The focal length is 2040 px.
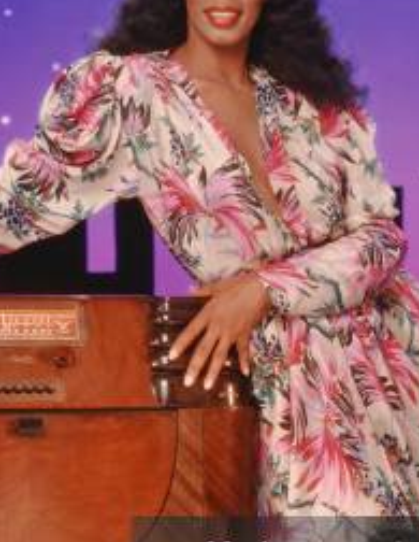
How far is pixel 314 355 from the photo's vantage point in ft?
8.95

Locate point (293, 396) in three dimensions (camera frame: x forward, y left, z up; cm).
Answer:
(271, -11, -17)

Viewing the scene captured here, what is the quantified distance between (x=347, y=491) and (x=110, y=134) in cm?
58

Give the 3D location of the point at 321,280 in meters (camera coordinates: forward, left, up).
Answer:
(2.69, -0.15, -0.01)

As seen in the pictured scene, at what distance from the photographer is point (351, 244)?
9.03 ft

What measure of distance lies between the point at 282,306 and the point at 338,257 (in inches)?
4.8

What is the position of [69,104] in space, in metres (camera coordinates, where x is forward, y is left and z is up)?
(2.78, 0.19, 0.23)

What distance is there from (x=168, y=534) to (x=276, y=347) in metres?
0.34

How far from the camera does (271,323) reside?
270cm

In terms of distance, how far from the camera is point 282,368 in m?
2.71

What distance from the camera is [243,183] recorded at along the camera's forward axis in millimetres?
2766

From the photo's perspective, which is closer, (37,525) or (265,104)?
(37,525)

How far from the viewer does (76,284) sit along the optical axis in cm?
544

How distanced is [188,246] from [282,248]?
0.13 meters

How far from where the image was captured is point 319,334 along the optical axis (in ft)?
8.99

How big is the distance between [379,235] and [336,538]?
0.42m

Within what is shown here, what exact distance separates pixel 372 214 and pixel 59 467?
65 cm

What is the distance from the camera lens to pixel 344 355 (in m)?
2.77

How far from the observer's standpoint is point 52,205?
2792 mm
